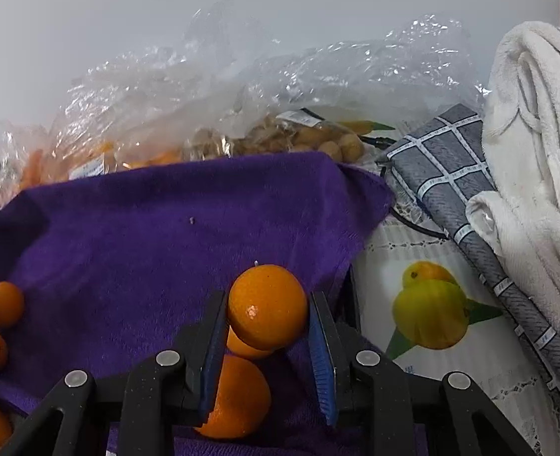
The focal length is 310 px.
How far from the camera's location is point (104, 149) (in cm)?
27.2

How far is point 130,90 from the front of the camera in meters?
0.26

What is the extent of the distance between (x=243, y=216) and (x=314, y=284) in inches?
3.56

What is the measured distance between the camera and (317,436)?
12.1 centimetres

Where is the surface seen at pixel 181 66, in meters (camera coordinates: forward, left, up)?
(0.246, 0.090, 0.149)

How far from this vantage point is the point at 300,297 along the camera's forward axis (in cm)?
11.0

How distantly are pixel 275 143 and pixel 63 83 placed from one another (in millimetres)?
298

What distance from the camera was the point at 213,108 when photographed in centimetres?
25.0

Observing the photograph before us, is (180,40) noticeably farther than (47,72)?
No

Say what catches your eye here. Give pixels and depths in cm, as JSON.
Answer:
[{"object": "orange", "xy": [268, 307], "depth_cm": 10.3}, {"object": "grey checked cloth", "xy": [479, 251], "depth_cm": 15.7}, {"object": "purple towel", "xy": [161, 242], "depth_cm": 22.6}]

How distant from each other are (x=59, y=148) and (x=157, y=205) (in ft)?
0.49

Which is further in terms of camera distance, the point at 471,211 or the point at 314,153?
the point at 314,153

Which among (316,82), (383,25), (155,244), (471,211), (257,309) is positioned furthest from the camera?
(383,25)

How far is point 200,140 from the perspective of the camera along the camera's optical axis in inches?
10.03

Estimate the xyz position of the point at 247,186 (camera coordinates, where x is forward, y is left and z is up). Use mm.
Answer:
(240, 26, 32)

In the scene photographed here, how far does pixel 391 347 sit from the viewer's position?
15.5 centimetres

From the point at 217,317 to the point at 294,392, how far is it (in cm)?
7.3

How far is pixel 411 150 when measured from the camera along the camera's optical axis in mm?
217
